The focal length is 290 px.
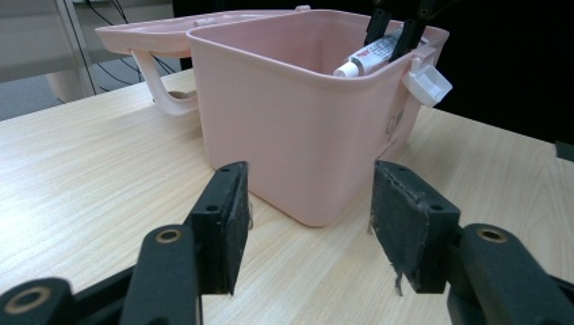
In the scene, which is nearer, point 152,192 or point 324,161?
point 324,161

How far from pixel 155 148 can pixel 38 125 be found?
152 mm

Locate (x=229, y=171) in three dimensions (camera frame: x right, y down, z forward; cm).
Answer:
(-1.9, 0.3, 9.7)

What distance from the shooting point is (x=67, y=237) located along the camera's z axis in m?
0.217

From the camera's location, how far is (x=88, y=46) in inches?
52.99

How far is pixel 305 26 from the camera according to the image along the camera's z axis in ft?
1.165

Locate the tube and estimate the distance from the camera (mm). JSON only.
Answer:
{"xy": [368, 56], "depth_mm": 242}

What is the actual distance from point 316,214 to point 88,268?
0.163 meters

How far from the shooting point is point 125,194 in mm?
260

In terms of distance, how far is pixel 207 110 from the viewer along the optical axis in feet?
0.828

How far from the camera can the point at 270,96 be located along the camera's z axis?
0.195 metres

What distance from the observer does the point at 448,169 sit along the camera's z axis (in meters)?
0.323

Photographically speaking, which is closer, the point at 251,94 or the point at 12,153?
the point at 251,94

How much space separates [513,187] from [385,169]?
29.3 cm

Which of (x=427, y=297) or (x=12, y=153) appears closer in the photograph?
(x=427, y=297)

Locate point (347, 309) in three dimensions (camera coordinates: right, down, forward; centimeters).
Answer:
(3.8, 9.4, 18.7)

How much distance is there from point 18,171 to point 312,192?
0.912ft

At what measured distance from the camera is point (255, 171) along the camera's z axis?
24.6cm
